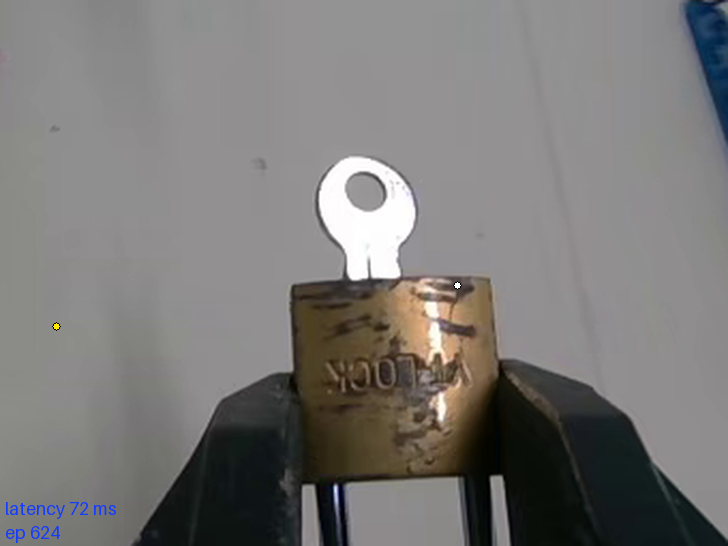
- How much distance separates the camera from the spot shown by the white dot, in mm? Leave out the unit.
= 98
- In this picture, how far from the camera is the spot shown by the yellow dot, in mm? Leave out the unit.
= 158
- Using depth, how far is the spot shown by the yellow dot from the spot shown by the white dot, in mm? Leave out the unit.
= 93
